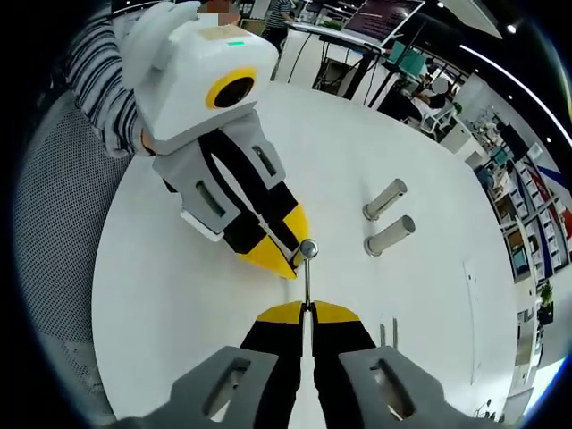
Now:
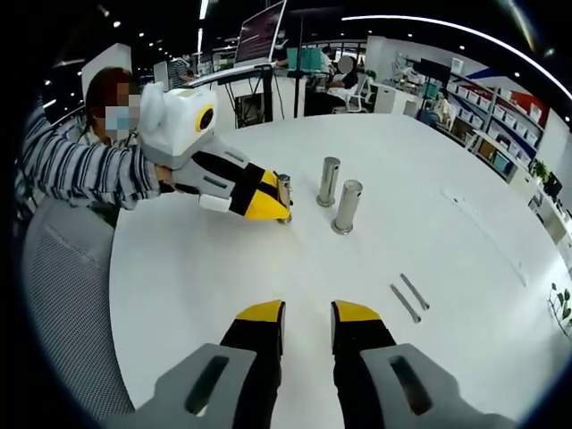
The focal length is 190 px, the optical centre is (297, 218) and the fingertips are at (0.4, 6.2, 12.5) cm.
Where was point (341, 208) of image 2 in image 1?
[384, 234]
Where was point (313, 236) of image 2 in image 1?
[342, 244]
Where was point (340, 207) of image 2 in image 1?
[383, 233]
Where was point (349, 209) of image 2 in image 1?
[390, 239]
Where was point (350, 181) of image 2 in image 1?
[408, 218]
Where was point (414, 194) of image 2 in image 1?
[442, 251]
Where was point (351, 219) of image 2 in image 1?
[385, 247]
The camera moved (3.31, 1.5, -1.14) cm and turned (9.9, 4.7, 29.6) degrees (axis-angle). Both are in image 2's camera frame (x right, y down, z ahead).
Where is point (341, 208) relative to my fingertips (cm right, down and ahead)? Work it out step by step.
In image 1: (384, 234)
Lens distortion: too large to triangulate
Depth by eye ≈ 19.7 cm
Right of the camera = (x − centre x) × depth / focal length = (341 − 297) × 19.7 / 190 = 4.6 cm
Down from the camera = (y − centre y) × depth / focal length = (208 − 218) × 19.7 / 190 = -1.0 cm
From the fingertips = (right, down, depth) − fingertips = (4.6, -1.0, 19.7) − (0.4, 6.2, 12.5) = (4.2, -7.2, 7.2) cm
Between the fingers? no
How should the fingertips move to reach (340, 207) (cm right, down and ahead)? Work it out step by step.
In image 1: (383, 233)
Lens distortion: too large to triangulate
Depth by eye ≈ 19.9 cm
Right of the camera = (x − centre x) × depth / focal length = (340 − 297) × 19.9 / 190 = 4.5 cm
Down from the camera = (y − centre y) × depth / focal length = (207 − 218) × 19.9 / 190 = -1.2 cm
From the fingertips = (right, down, depth) − fingertips = (4.5, -1.2, 19.9) − (0.4, 6.2, 12.5) = (4.1, -7.4, 7.4) cm
Between the fingers? no
